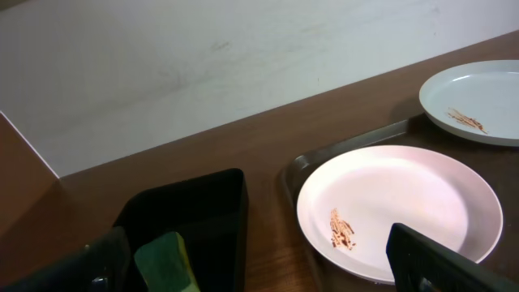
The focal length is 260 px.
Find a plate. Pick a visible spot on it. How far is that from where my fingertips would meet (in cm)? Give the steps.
Where the fingertips would meet: pixel (257, 239), depth ≈ 9.5 cm
Plate: pixel (383, 186), depth ≈ 31.6 cm
Ahead = object depth - fingertip depth = 31.6 - 9.5 = 22.1 cm
Right of the fingertips ≈ 14.9 cm
Down from the fingertips ≈ 1.4 cm
Straight-line distance = sqrt(ahead^2 + right^2 + down^2) = sqrt(22.1^2 + 14.9^2 + 1.4^2) = 26.7 cm
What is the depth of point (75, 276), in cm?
6.9
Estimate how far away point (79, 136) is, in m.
0.643
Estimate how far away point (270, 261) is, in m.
0.284
